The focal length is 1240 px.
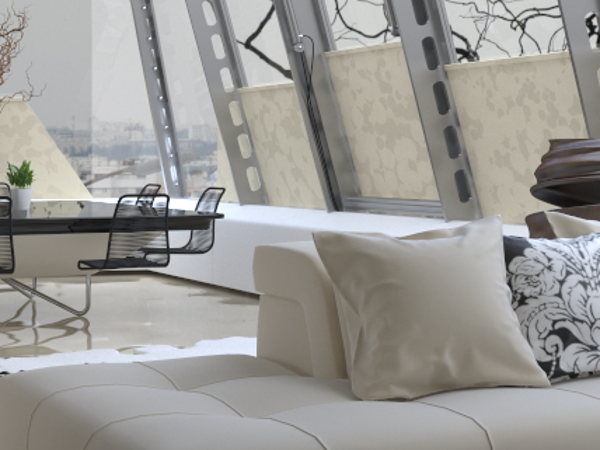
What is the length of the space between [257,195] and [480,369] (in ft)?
24.2

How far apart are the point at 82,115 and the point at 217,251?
2.49 meters

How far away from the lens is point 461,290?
3572 millimetres

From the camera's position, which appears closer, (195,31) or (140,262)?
(140,262)

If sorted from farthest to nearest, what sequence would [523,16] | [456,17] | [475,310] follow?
1. [456,17]
2. [523,16]
3. [475,310]

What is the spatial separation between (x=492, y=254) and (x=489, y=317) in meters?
0.23

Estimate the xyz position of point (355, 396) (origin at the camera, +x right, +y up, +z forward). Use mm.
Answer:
(156, -481, 3542)

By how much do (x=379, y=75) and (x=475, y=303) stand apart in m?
5.23

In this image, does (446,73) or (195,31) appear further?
(195,31)

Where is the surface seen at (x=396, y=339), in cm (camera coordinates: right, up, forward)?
(27, -32, 351)

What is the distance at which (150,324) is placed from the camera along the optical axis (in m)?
8.51

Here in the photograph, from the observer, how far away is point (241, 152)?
36.0ft

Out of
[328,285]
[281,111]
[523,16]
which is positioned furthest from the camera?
[281,111]

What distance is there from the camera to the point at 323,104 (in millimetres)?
9244

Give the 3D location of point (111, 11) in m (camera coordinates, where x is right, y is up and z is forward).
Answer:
(-1.82, 2.05, 11.86)

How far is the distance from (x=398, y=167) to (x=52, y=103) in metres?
4.54

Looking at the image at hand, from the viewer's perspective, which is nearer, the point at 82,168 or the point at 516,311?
the point at 516,311

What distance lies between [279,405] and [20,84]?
9074 millimetres

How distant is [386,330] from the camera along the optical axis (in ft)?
11.6

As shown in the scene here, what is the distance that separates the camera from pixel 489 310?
11.7ft

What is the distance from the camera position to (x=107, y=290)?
1064cm

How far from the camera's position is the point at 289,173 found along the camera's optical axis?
1032cm

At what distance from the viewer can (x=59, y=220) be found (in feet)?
25.7
